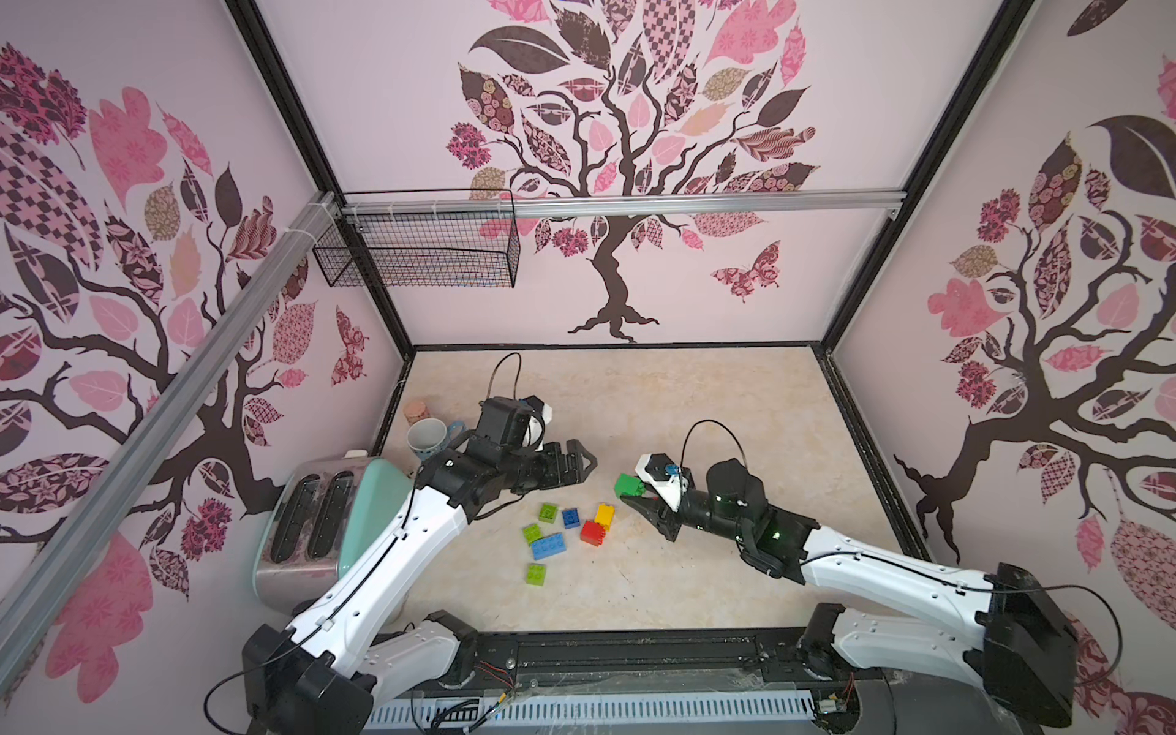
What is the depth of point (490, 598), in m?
0.829
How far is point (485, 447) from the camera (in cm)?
57.3
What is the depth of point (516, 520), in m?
0.928
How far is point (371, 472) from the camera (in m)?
0.785
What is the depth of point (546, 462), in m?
0.669
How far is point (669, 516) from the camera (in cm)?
65.2
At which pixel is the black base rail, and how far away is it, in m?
(509, 661), 0.748 m
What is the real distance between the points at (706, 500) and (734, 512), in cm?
6.6
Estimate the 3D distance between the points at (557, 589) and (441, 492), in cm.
43.6
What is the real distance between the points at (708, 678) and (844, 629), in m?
0.242
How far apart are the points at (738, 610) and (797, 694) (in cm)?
14.5
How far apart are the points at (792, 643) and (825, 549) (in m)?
0.329
